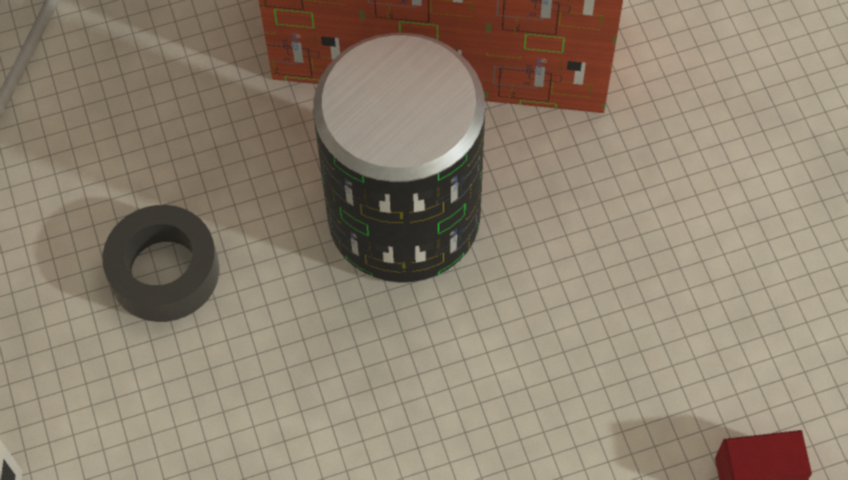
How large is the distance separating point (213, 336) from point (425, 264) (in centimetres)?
10.6

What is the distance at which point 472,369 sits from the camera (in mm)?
772

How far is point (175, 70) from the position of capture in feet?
2.779

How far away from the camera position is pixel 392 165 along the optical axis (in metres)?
0.695

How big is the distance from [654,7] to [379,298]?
21.7 centimetres

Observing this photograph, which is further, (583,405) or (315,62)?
(315,62)

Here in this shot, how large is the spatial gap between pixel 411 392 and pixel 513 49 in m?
0.170

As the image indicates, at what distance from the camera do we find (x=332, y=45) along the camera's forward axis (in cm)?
80.7

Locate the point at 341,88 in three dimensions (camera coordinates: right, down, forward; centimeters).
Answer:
(-3.5, -6.5, 71.2)

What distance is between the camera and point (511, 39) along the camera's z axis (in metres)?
0.783

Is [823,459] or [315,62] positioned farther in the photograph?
[315,62]

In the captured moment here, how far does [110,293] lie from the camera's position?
79.2 cm

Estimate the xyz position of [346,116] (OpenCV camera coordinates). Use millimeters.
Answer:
(-33, -53, 706)

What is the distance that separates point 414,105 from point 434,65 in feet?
0.072

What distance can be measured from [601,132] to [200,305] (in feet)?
0.709

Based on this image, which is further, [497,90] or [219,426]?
[497,90]

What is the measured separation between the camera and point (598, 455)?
753mm

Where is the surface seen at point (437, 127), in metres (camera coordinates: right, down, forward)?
(0.006, -0.048, 0.703)

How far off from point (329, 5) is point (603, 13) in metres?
0.128

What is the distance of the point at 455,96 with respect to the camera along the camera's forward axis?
2.329 feet

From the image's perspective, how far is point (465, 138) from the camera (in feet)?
2.302
